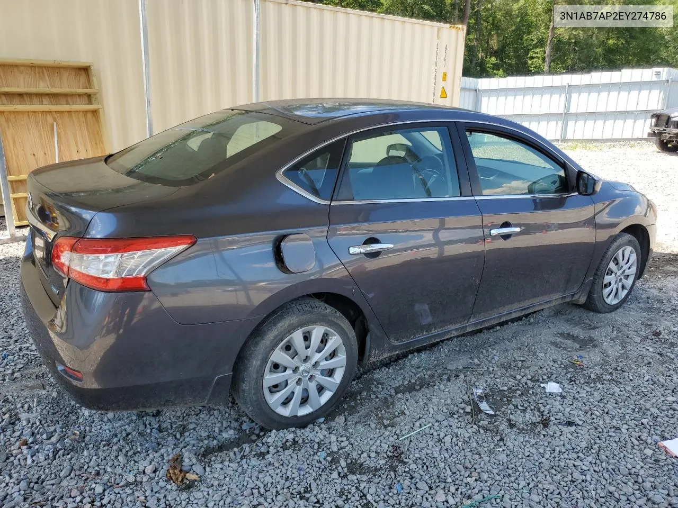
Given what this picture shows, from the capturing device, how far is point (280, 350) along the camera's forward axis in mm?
2635

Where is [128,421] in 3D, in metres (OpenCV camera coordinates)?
(-1.13, 0.90, 2.84)

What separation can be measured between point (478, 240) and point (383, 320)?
2.59 feet

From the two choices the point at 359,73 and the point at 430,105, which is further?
the point at 359,73

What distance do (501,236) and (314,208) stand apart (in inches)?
53.1

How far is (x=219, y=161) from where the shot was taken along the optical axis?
2.69 metres

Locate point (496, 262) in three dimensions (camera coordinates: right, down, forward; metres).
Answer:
(1.00, 0.06, 3.35)

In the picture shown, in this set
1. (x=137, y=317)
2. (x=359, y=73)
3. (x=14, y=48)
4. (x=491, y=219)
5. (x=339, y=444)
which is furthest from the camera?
(x=359, y=73)

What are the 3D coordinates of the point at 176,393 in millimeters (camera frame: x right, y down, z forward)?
(-748, 641, 2428)

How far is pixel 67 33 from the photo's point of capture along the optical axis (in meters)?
6.20

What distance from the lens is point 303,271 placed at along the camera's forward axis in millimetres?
2557

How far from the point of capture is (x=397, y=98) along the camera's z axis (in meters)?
9.15

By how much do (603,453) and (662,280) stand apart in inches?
127

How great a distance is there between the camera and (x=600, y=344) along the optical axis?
3.95 metres

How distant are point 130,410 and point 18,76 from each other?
17.1 ft

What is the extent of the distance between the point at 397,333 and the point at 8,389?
2.27m

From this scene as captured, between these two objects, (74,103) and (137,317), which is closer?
(137,317)

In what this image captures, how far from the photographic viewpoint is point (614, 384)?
11.1 ft

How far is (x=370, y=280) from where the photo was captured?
2801mm

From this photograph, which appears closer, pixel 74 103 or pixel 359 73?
pixel 74 103

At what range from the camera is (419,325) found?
10.4 ft

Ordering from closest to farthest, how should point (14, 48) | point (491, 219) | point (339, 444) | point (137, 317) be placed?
point (137, 317) → point (339, 444) → point (491, 219) → point (14, 48)

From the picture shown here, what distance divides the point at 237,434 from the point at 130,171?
1.52 meters
